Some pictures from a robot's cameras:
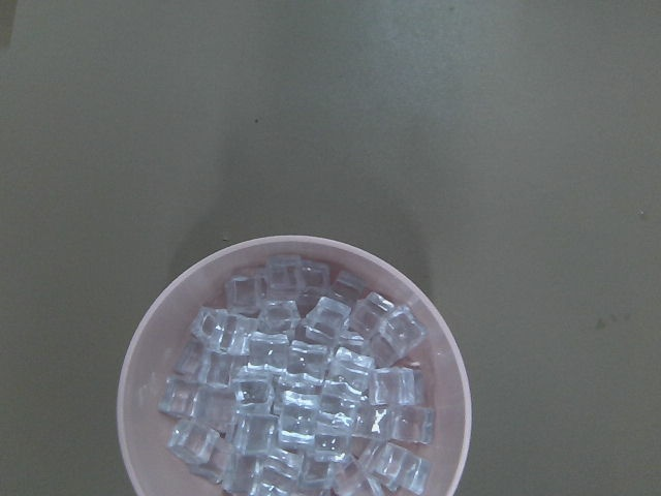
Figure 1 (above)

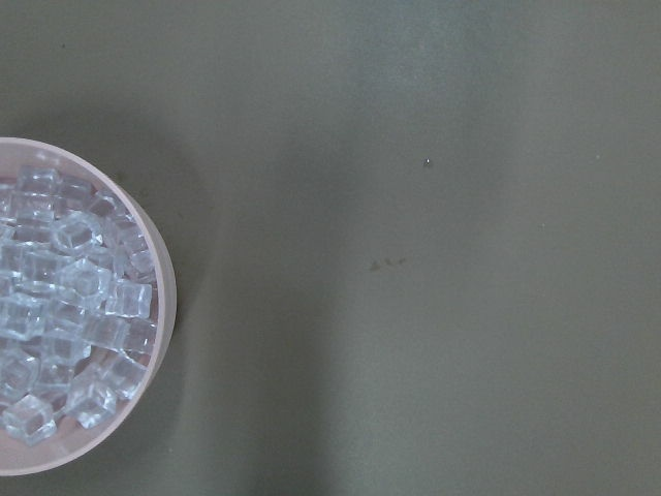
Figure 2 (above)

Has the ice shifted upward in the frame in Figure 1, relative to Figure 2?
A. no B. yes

A. no

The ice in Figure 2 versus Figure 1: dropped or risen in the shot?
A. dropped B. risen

B. risen

